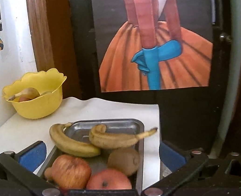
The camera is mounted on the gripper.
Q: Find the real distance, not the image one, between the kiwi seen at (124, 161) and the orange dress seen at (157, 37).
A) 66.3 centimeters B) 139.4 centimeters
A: A
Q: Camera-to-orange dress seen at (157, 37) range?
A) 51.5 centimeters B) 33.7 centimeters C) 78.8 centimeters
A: C
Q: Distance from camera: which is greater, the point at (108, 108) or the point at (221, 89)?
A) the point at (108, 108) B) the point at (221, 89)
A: B
